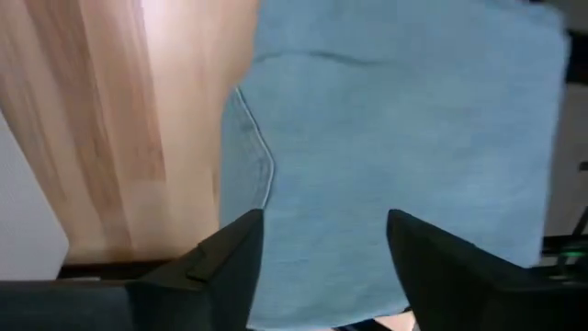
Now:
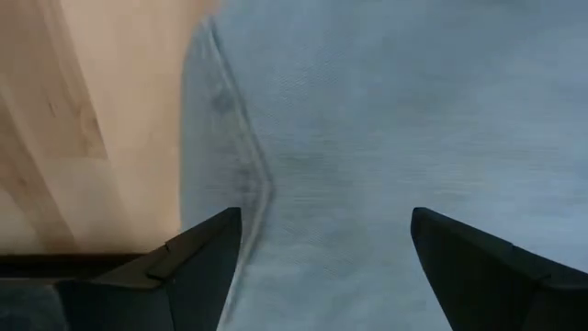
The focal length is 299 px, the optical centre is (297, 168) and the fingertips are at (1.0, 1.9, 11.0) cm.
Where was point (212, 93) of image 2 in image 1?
[240, 122]
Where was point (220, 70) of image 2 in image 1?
[244, 109]
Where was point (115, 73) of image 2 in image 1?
[178, 121]
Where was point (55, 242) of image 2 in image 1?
[122, 250]
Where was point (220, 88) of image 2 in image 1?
[245, 119]
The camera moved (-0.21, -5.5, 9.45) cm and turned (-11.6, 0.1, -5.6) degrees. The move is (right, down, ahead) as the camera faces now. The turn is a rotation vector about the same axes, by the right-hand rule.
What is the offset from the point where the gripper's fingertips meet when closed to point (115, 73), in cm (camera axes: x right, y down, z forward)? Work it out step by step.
In image 1: (178, 121)
Lens distortion: small
With the camera's turn undone = (178, 121) rotated by (11.6, -0.1, 5.6) degrees = (179, 44)
Parallax in x = 179 - 115 = 64 px
Pixels from centre = 179 - 297 = -118 px
Depth = (focal length * move right - pixels from centre * move ahead) / parallax = (299 * (-0.21) - (-118) * 9.45) / 64 = (-62.79 - (-1115.1)) / 64 = 1052.31 / 64 = 16.4 cm
Right of the camera ~ -10.1 cm
Down from the camera ~ -5.3 cm
Offset = (right, down, depth) - fingertips = (-10.1, -5.3, 16.4) - (1.0, 1.9, 11.0) = (-11.1, -7.2, 5.4) cm
Is that point where the fingertips would close? no
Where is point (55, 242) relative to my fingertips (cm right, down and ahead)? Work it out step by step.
In image 1: (122, 250)
Lens distortion: small
With the camera's turn undone = (122, 250) rotated by (11.6, -0.1, 5.6) degrees = (122, 171)
Parallax in y = 171 - 242 = -71 px
Pixels from centre = 171 - 168 = 3 px
Depth = (focal length * move down - pixels from centre * move ahead) / parallax = (299 * (-5.5) - 3 * 9.45) / (-71) = (-1644.5 - 28.35) / (-71) = -1672.85 / (-71) = 23.6 cm
Right of the camera ~ -19.4 cm
Down from the camera ~ 5.9 cm
Offset = (right, down, depth) - fingertips = (-19.4, 5.9, 23.6) - (1.0, 1.9, 11.0) = (-20.4, 4.0, 12.6) cm
Is that point where the fingertips would close? no
